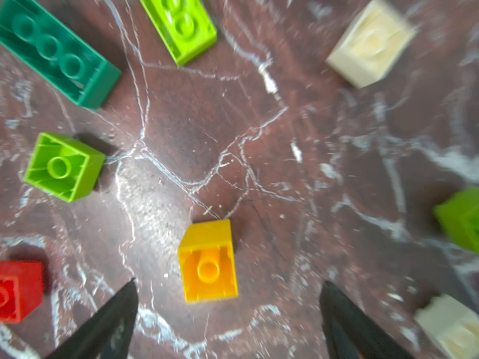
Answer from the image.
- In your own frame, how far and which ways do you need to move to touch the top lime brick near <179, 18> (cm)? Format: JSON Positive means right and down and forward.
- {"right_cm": -3.2, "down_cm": -11.5, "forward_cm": 9.6}
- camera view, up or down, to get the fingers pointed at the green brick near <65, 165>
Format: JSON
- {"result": "up"}
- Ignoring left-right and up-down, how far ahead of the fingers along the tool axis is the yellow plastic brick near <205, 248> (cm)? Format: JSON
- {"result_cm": 2.8}
